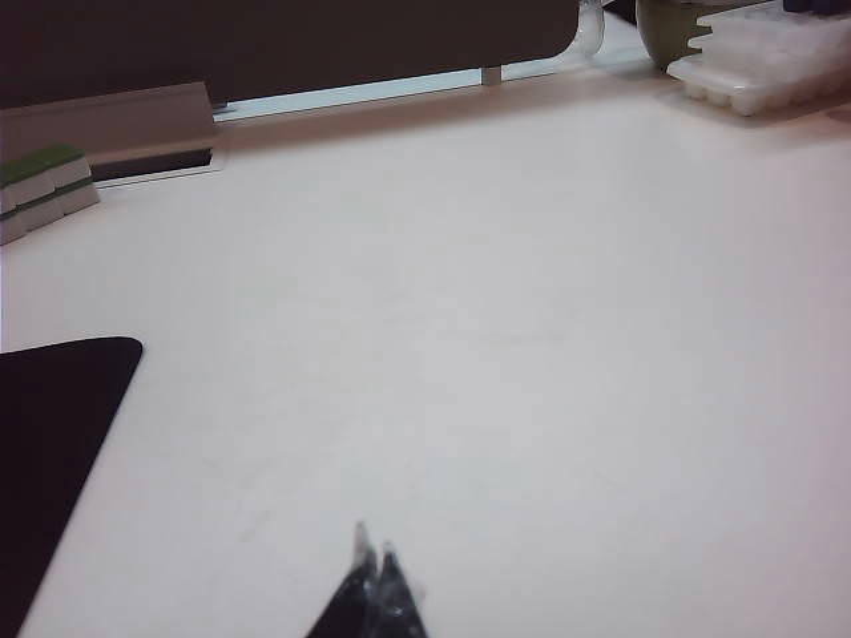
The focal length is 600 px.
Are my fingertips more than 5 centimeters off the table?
Yes.

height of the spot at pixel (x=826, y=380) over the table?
About 0 centimeters.

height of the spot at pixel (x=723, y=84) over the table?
About 3 centimeters.

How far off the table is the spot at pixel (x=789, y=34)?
About 7 centimeters.

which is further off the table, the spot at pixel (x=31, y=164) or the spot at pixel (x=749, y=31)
The spot at pixel (x=749, y=31).

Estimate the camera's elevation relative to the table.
About 20 centimeters.

